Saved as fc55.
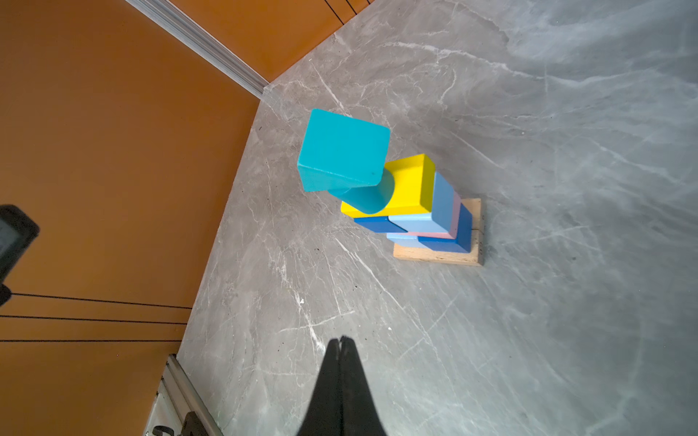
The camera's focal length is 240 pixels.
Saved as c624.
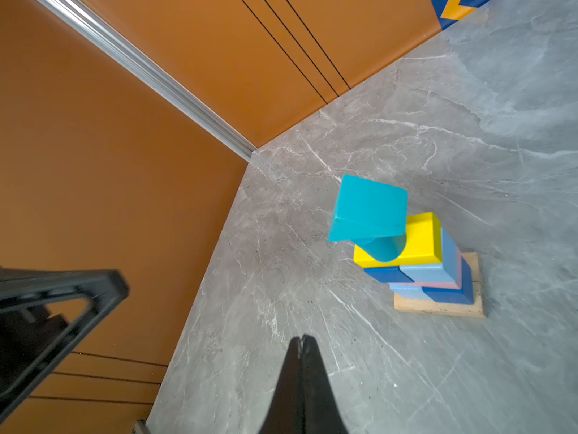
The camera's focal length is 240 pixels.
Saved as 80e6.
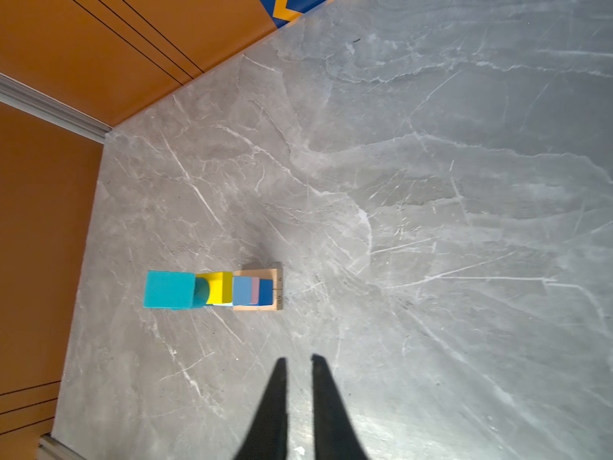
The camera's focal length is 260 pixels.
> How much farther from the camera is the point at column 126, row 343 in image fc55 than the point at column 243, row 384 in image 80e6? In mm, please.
181 mm
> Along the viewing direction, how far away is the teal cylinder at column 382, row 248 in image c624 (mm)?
157 mm
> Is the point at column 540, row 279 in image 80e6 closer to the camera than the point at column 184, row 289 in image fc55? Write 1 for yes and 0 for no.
1
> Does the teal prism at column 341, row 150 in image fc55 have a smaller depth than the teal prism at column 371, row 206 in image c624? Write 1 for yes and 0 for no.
1
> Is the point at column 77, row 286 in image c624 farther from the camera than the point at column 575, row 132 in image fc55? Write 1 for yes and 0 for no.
0
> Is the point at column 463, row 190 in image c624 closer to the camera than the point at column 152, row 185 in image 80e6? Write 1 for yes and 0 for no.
1
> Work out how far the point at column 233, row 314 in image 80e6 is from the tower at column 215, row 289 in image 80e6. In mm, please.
130 mm
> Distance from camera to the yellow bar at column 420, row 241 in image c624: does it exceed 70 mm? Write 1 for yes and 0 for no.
1
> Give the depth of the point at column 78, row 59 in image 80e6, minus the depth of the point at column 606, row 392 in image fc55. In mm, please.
394 mm
